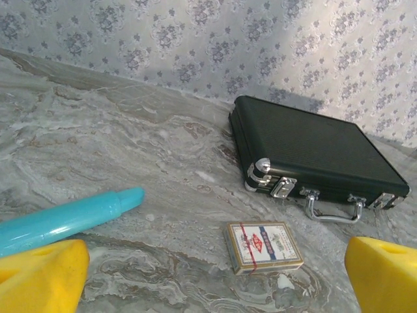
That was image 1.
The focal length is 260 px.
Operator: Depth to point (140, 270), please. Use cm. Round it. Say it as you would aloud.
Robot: Twenty-six centimetres
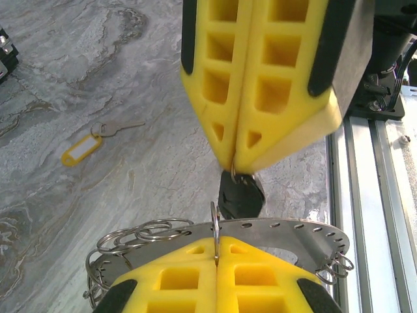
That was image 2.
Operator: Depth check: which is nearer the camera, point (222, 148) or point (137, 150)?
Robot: Point (222, 148)
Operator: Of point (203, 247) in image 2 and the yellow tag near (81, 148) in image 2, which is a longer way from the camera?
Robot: The yellow tag near (81, 148) in image 2
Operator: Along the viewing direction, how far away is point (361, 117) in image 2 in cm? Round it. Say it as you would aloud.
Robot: Thirty-one centimetres
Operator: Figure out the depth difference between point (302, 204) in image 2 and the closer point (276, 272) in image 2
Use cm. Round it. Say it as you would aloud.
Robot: Eighteen centimetres
